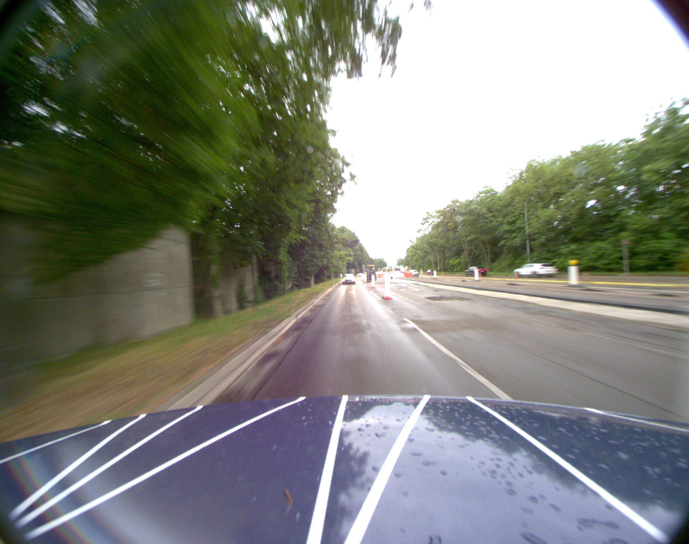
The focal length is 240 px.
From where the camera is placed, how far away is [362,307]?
442 inches

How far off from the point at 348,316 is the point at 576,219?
112 ft

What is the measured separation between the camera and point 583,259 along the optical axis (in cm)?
2559

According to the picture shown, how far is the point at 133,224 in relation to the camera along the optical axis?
21.3 ft

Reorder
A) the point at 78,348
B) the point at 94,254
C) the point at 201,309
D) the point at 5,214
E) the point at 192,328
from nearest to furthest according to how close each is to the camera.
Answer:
the point at 5,214, the point at 78,348, the point at 94,254, the point at 192,328, the point at 201,309

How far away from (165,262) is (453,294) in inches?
576

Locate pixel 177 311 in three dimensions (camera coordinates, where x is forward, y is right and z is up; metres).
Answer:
(7.73, -5.39, -1.17)

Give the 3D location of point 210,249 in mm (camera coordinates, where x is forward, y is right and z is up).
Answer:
(9374, -5235, 984)

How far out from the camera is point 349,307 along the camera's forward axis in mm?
11421

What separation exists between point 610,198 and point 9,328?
40669mm

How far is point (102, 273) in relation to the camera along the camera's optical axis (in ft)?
19.4

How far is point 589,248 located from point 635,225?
5.36 metres

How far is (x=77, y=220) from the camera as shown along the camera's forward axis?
18.2ft

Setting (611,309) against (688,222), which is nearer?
(611,309)

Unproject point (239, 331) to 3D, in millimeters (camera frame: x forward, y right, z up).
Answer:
(6599, -2911, -1551)

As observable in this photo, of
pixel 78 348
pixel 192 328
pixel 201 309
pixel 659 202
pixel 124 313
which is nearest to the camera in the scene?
pixel 78 348

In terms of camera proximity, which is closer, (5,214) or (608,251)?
(5,214)

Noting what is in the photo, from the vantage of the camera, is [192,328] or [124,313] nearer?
[124,313]

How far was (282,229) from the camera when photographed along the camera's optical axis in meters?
14.2

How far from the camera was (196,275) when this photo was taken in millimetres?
9546

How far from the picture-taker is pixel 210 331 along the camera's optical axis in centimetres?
680

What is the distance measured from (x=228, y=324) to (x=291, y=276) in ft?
56.3

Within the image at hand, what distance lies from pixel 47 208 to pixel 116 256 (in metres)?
3.17
